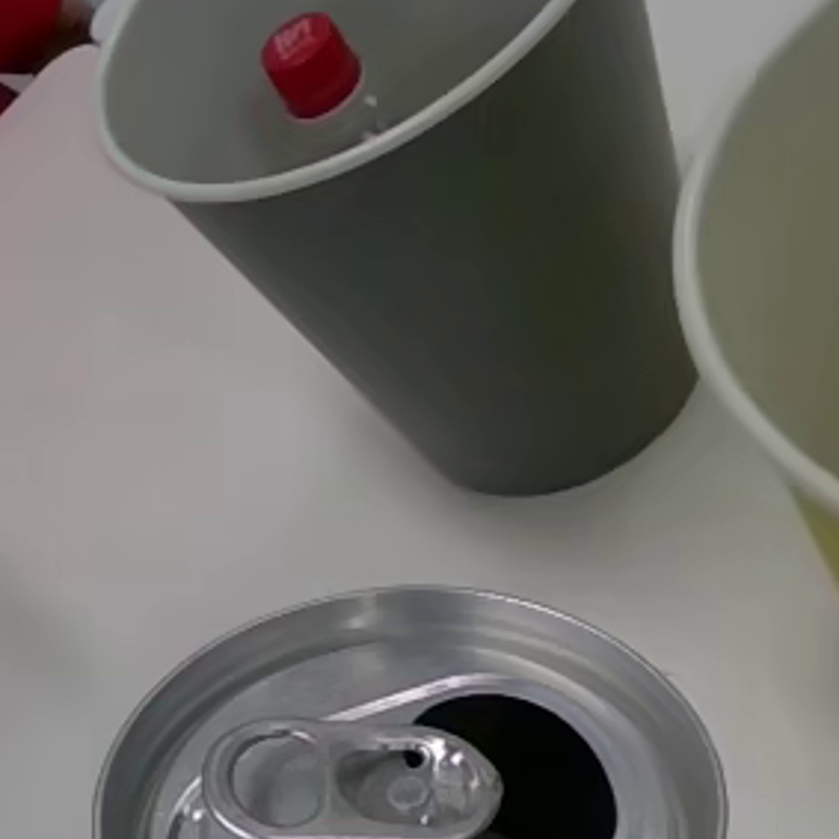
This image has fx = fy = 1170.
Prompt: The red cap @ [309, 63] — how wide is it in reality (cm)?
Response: Roughly 3.1cm.

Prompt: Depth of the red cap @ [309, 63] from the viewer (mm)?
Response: Close to 418mm.

